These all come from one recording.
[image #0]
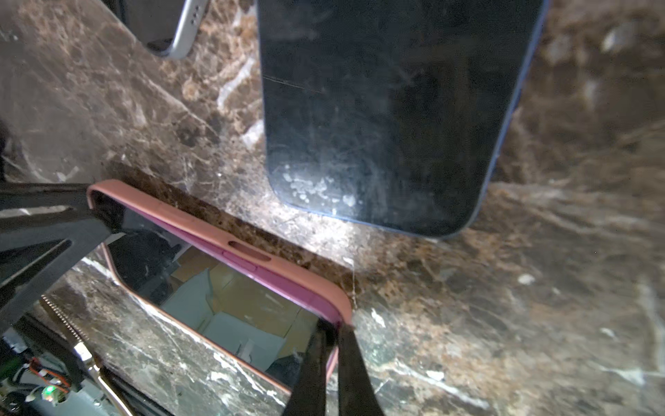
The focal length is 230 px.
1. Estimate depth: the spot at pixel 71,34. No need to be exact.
103 mm.
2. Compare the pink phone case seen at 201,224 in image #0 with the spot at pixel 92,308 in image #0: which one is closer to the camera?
The pink phone case seen at 201,224 in image #0.
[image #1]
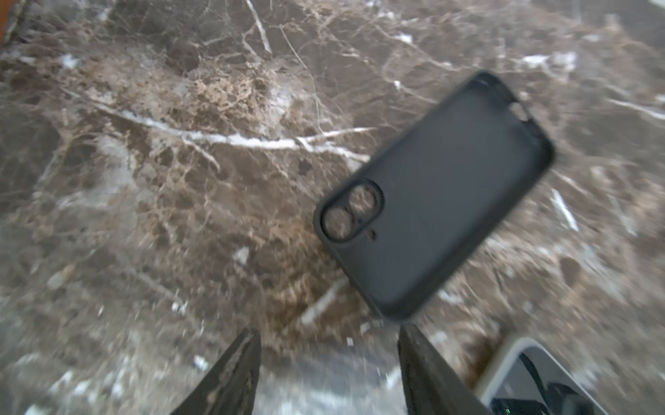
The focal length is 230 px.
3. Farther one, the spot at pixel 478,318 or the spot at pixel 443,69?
The spot at pixel 443,69.
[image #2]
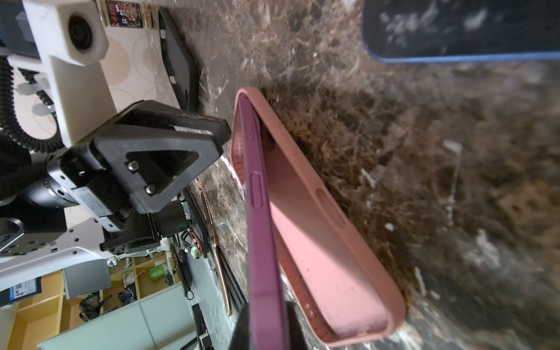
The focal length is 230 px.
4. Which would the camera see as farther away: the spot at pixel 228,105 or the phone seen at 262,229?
The spot at pixel 228,105.
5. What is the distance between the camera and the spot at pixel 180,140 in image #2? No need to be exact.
156 mm.
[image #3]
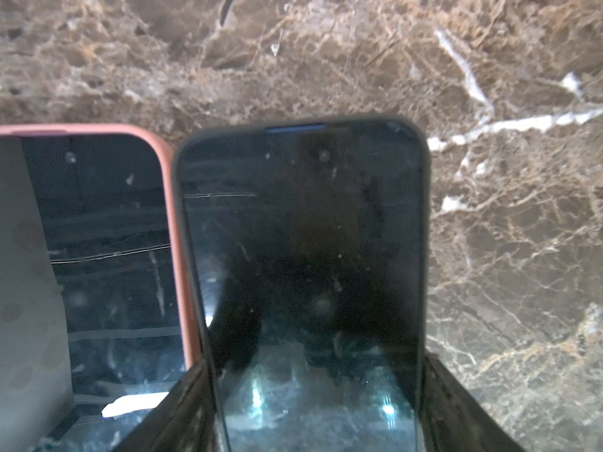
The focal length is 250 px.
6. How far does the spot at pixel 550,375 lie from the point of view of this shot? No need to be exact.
118 mm.
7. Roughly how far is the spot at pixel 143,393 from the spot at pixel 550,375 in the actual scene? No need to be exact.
184 mm.
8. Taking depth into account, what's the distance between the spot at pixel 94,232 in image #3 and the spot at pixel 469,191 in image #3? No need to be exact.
142 mm.
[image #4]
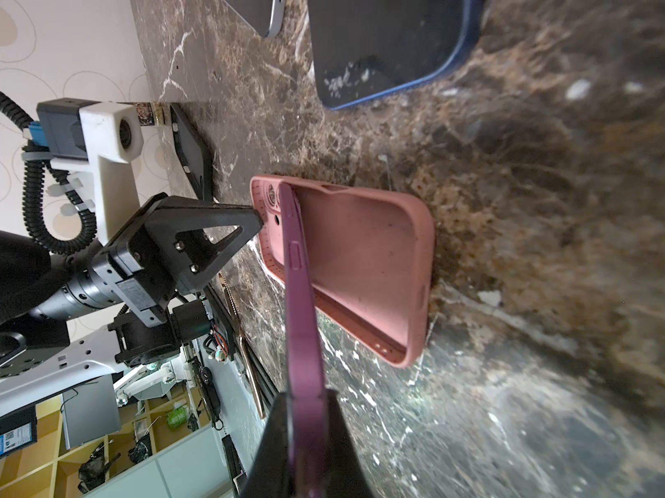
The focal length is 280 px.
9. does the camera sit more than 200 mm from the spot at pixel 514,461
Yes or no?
No.
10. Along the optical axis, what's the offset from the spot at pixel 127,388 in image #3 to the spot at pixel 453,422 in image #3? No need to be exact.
-30 mm.
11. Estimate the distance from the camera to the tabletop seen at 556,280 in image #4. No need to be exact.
83 mm.
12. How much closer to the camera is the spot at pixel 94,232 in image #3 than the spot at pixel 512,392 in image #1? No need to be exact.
29 mm.
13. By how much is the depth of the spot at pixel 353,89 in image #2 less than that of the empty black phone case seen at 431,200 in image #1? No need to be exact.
41 mm.
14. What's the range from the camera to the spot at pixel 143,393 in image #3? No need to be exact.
97 mm.
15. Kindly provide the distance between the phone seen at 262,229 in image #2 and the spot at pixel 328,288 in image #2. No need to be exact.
72 mm.
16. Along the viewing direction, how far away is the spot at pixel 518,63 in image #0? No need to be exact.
52 mm.
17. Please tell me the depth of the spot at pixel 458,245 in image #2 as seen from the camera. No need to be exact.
74 mm.
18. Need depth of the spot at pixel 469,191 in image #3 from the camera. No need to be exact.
104 mm.
